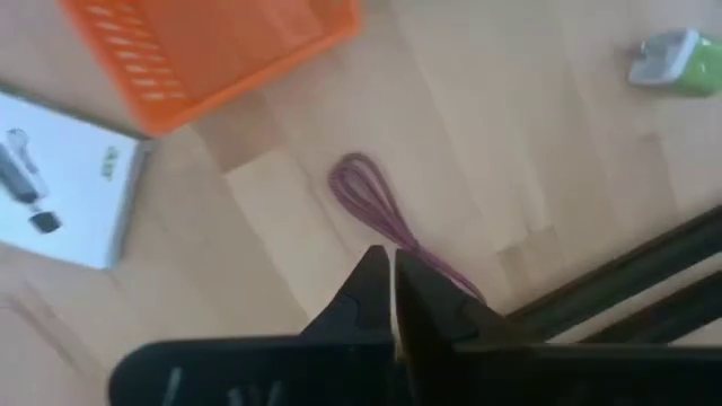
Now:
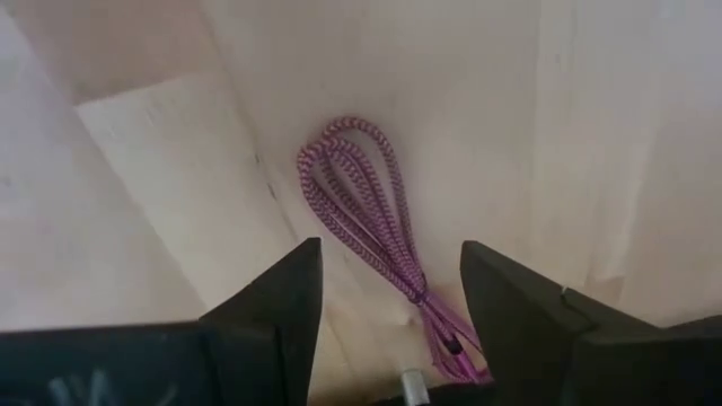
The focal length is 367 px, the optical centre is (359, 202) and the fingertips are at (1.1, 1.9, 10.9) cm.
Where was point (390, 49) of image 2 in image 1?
[364, 122]
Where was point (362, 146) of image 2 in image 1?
[362, 168]
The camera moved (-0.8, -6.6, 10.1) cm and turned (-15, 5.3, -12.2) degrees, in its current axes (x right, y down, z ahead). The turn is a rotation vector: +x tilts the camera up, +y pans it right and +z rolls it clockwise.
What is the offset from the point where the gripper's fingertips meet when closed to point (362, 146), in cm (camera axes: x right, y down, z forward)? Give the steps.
In image 1: (362, 168)
Lens distortion: small
With the camera's turn undone = (362, 168) rotated by (15, -5.3, 12.2) degrees = (345, 65)
Shift in y = 65 − 146 = -81 px
Pixels from centre = 65 − 202 = -137 px
Depth = (focal length × move down − pixels from centre × move ahead) / shift = (367 × (-6.6) − (-137) × 10.1) / (-81) = (-2422.2 − (-1383.7)) / (-81) = -1038.5 / (-81) = 12.8 cm
Right of the camera = (x − centre x) × depth / focal length = (362 − 359) × 12.8 / 367 = 0.1 cm
Down from the camera = (y − centre y) × depth / focal length = (146 − 202) × 12.8 / 367 = -2.0 cm
From the fingertips = (right, down, depth) − fingertips = (0.1, -2.0, 12.8) − (1.1, 1.9, 10.9) = (-1.0, -3.9, 1.9) cm
Would the fingertips close on that exact spot? no
